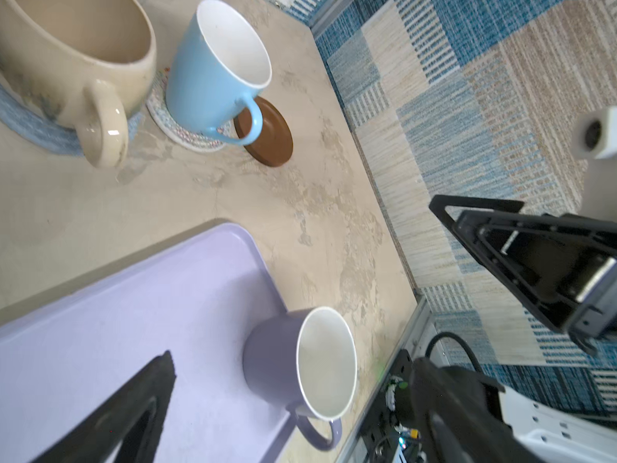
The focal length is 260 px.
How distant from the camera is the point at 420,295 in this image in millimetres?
702

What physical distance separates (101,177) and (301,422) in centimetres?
29.1

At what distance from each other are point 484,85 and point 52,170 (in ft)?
2.27

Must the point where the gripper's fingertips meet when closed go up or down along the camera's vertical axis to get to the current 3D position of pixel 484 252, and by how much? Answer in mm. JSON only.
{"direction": "up", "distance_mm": 35}

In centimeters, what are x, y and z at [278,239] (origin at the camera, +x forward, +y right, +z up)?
(36.2, -4.4, -1.0)

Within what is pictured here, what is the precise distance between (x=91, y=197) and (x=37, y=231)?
4.4 centimetres

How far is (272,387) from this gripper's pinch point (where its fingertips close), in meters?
0.17

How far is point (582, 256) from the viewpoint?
166 mm

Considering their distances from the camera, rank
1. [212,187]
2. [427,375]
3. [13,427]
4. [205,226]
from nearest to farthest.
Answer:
[427,375]
[13,427]
[205,226]
[212,187]

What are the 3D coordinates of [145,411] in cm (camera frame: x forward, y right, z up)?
(7.6, -4.9, -5.1)

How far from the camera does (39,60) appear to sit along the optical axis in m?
0.14

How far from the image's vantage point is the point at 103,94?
15.9 cm

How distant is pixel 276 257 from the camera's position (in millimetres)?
349

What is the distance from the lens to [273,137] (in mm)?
404

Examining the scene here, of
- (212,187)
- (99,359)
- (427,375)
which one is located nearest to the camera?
(427,375)

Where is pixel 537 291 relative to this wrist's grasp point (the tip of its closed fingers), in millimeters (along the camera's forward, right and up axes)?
(80, 152, 13)

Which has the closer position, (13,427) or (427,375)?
(427,375)

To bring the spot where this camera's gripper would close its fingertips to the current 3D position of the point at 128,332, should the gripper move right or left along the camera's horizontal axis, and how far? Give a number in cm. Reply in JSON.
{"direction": "left", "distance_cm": 13.9}

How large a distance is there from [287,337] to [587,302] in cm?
19.9

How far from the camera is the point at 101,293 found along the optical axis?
19.6 cm

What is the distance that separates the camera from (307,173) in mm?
461

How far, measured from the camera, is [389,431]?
40.7 cm

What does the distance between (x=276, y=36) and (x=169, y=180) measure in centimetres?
41.6

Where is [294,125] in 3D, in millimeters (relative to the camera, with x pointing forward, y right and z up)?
(471, -29, 182)

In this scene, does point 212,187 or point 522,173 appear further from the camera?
point 522,173

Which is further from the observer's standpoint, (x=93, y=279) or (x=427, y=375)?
(x=93, y=279)

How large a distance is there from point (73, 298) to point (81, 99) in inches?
5.14
